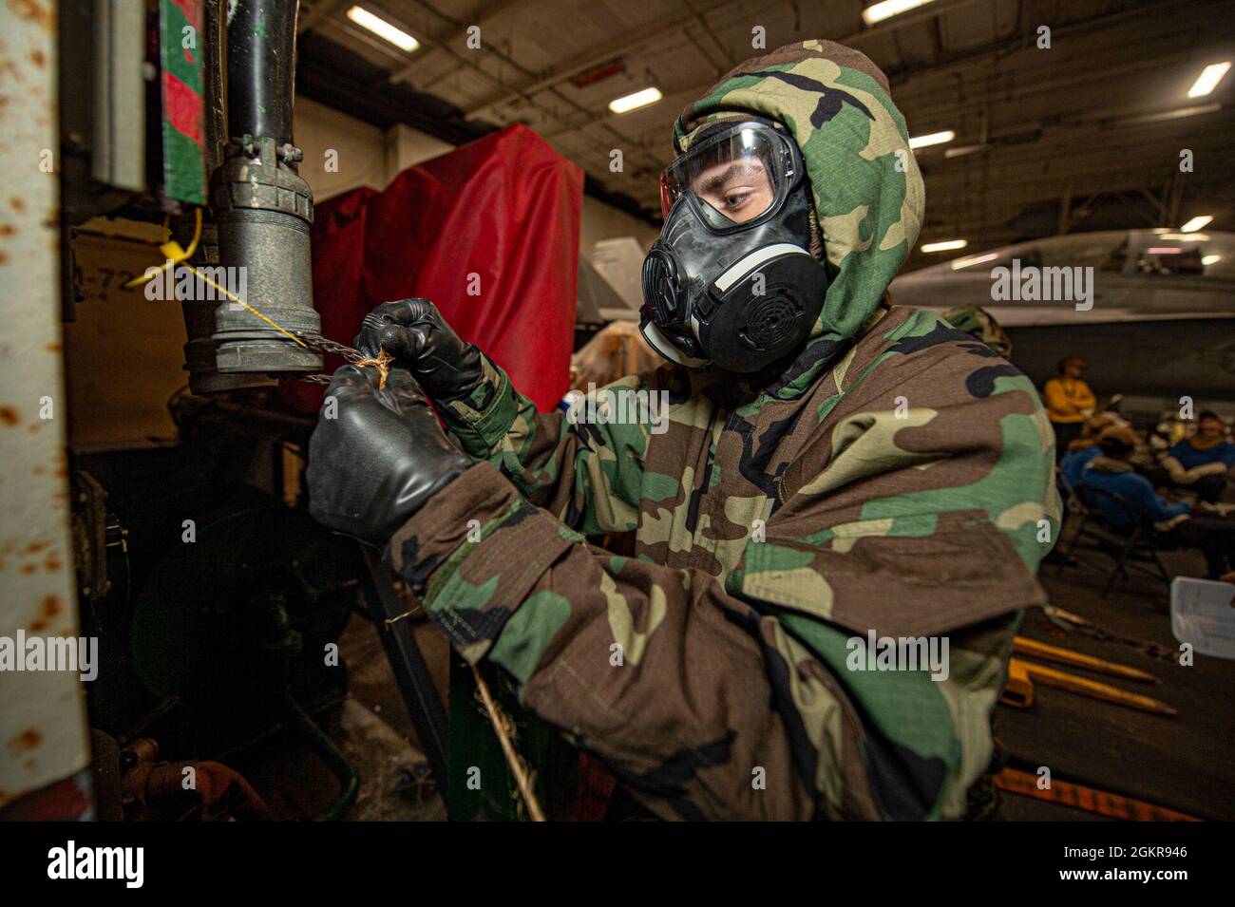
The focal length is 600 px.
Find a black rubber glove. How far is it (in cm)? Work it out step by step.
Pixel: (377, 456)
Opposite edges: (361, 538), (393, 369)
Size in the image = √((393 - 361)² + (538 - 369)²) = 172 px
Actual size ≈ 14.4 cm
Distance = focal length × actual size / size in the image = 600 × 14.4 / 172 = 50.2 cm
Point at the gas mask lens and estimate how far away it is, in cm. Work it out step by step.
Pixel: (731, 174)
Opposite edges: (661, 198), (788, 156)
Size in the image = √((788 - 661)² + (198 - 156)²) = 134 px
Actual size ≈ 15.3 cm
Distance = focal length × actual size / size in the image = 600 × 15.3 / 134 = 68.5 cm
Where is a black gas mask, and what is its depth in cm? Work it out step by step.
Pixel: (733, 254)
Opposite edges: (719, 367), (751, 120)
Size in the image = √((751 - 719)² + (367 - 120)²) = 249 px
Actual size ≈ 27.9 cm
Distance = focal length × actual size / size in the image = 600 × 27.9 / 249 = 67.2 cm
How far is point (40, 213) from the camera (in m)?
0.358
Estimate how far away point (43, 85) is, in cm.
35.7
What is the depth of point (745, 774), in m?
0.426
